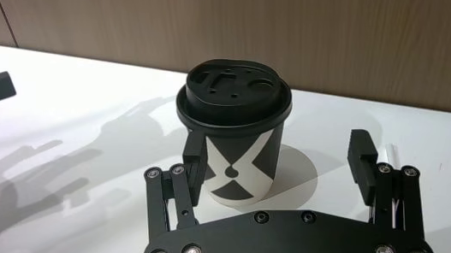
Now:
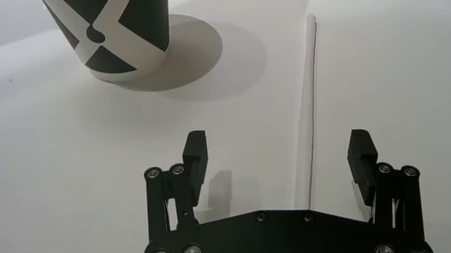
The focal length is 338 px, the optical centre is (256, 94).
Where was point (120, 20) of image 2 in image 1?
[253, 162]
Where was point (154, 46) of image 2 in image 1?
[269, 177]
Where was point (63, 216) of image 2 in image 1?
out of view
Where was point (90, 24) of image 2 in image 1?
[230, 164]
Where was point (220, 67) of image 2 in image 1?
[319, 194]
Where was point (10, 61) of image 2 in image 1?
[145, 184]
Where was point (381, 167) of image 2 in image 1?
on the gripper
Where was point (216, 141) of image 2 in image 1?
out of view
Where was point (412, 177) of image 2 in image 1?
on the gripper
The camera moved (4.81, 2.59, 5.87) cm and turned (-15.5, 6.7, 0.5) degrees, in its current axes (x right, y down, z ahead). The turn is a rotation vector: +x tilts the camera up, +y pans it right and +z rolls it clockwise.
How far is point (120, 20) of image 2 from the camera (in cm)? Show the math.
Same point in image 1: (253, 162)
Lens distortion: small
Without the rotation = (253, 162) rotated by (15.5, -6.7, -0.5) degrees = (214, 70)
Shift in x = 214 - 120 = 94 px
Pixels from centre = 214 - 256 = -42 px
Depth = (focal length * move right - pixels from centre * move ahead) / shift = (338 * 4.81 - (-42) * 5.87) / 94 = (1625.78 - (-246.54)) / 94 = 1872.32 / 94 = 19.9 cm
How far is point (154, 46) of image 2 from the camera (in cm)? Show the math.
Same point in image 1: (269, 177)
Lens distortion: small
Without the rotation = (269, 177) rotated by (15.5, -6.7, -0.5) degrees = (230, 84)
Shift in x = 230 - 154 = 76 px
Pixels from centre = 230 - 256 = -26 px
Depth = (focal length * move right - pixels from centre * move ahead) / shift = (338 * 4.81 - (-26) * 5.87) / 76 = (1625.78 - (-152.62)) / 76 = 1778.4 / 76 = 23.4 cm
